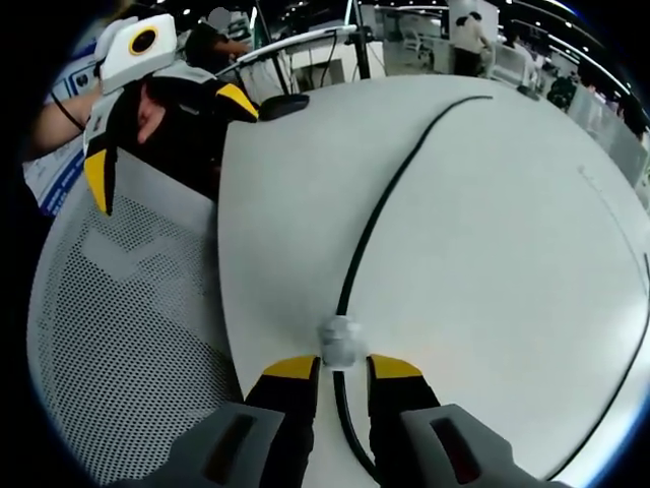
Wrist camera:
Note to self: check how much farther pixel column 444, row 257 is from the camera than the gland at column 340, row 341. Use millimeters. Roughly is fine. Use a full sentence.
Answer: The depth gap between the gland at column 340, row 341 and the farther pixel column 444, row 257 is 32 millimetres.
Would pixel column 470, row 341 be farther from the viewpoint than pixel column 246, row 136? (yes/no)
Answer: no
Of the two, pixel column 484, row 196 and pixel column 433, row 306, which is closest to the camera? Use a full sentence.
Answer: Between pixel column 484, row 196 and pixel column 433, row 306, the one more in the foreground is pixel column 433, row 306.
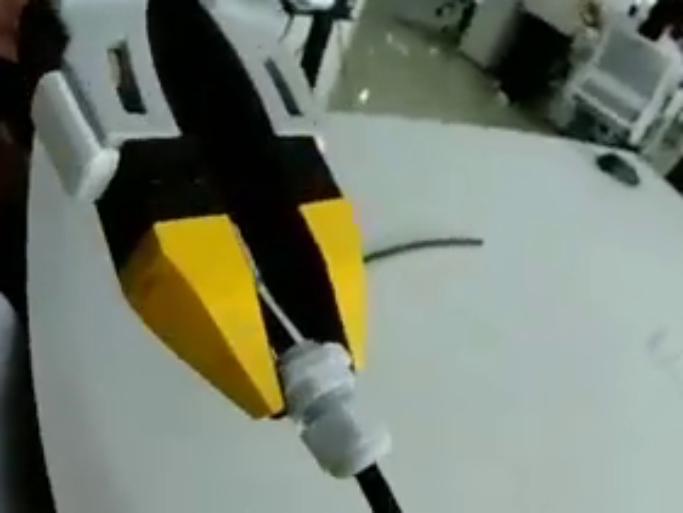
Note to self: check how much farther pixel column 144, row 485 is from the camera than pixel column 88, row 93. Use millimeters. Roughly is fine. Use a full sentence.
Answer: The depth gap between pixel column 88, row 93 and the farther pixel column 144, row 485 is 143 millimetres.
Would the gland at column 329, row 412 be farther from the viewpoint than pixel column 676, row 195? (yes/no)
Answer: no
Of the two, pixel column 30, row 278 and pixel column 463, row 161, which is closest to the camera? Use a full sentence.
Answer: Between pixel column 30, row 278 and pixel column 463, row 161, the one more in the foreground is pixel column 30, row 278.
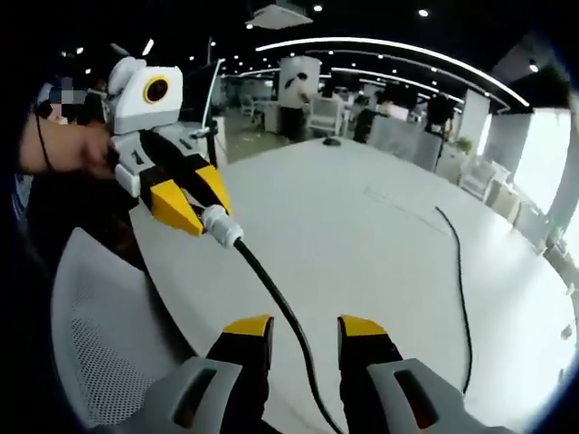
Would pixel column 312, row 240 be farther from the viewpoint than pixel column 293, row 63? (yes/no)
Answer: no
Of the two, pixel column 274, row 111 and pixel column 268, row 156, which is closest to the camera? Use a full sentence.
Answer: Between pixel column 274, row 111 and pixel column 268, row 156, the one more in the foreground is pixel column 268, row 156.
